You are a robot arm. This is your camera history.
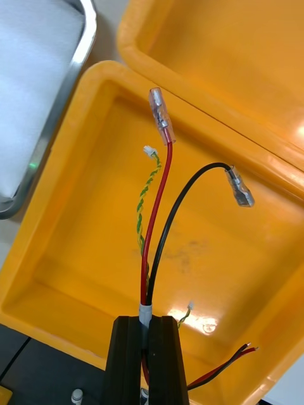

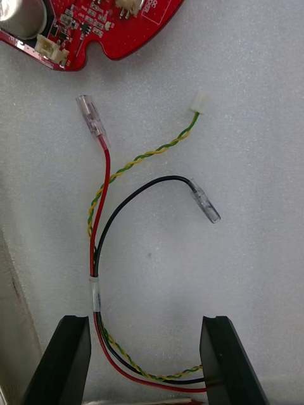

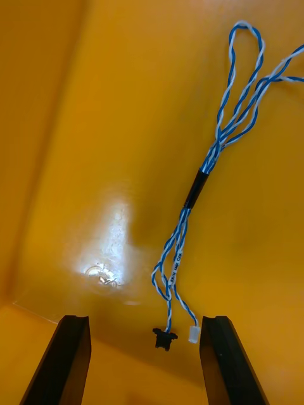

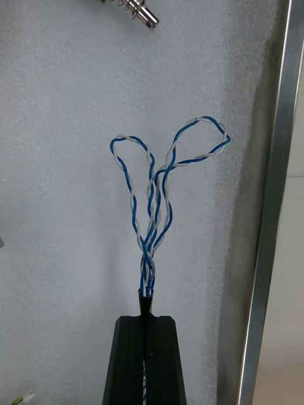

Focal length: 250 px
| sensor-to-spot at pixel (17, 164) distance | 11.6 cm |
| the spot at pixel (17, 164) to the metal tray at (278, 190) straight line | 12.6 cm |
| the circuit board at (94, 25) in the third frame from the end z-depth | 8.7 cm |
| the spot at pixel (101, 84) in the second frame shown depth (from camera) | 10.4 cm |
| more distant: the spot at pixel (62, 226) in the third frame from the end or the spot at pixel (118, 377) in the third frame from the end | The spot at pixel (118, 377) in the third frame from the end |
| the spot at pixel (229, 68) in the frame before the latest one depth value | 11.1 cm |
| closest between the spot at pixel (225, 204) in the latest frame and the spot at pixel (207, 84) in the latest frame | The spot at pixel (207, 84) in the latest frame |
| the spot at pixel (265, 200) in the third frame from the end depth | 12.0 cm |
